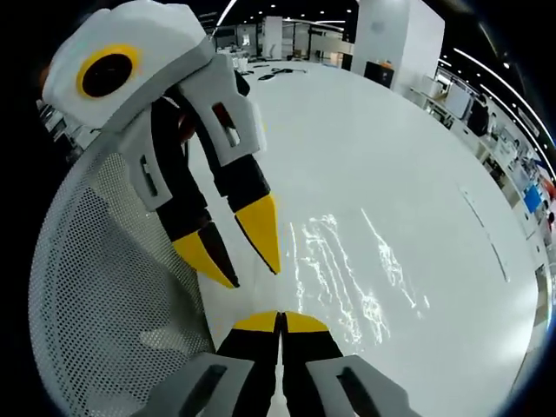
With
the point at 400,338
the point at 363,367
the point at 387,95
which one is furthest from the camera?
the point at 387,95

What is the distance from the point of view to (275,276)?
0.19 m

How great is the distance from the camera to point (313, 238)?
21.3 cm

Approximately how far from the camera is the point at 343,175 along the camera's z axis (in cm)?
27.5

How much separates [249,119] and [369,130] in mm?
430

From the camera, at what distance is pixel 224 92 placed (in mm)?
73

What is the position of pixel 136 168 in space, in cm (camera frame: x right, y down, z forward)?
(-8.4, -3.3, 8.1)

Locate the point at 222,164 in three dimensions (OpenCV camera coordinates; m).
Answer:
(-0.029, -0.031, 0.088)

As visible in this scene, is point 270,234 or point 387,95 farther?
point 387,95

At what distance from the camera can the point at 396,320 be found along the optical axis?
0.16 m

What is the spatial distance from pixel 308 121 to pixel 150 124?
388 millimetres

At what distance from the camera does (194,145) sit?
320mm

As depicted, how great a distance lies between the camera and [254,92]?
51.0 cm

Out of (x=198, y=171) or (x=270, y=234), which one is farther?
(x=198, y=171)

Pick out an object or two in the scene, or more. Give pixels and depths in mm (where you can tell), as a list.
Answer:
- white table (391, 148): 343 mm
- clear zip bag (343, 274)

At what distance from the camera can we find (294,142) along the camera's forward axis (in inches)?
12.68

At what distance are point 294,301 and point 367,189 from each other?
7.89 inches

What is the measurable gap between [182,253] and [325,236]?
161 mm
